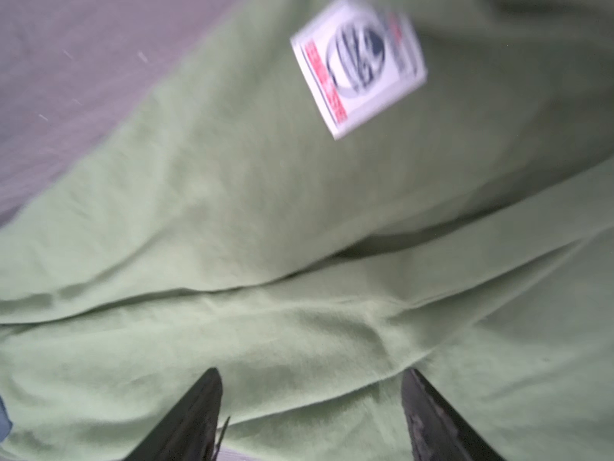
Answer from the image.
Question: distance camera point (223, 104)
Answer: 12.5 cm

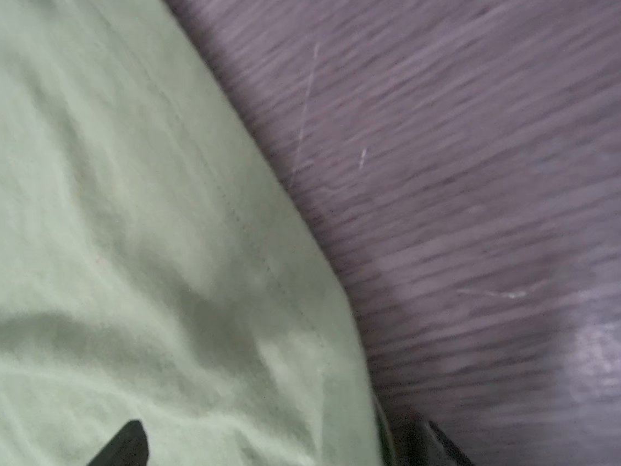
Question: distance camera point (104, 366)
Answer: 11.5 cm

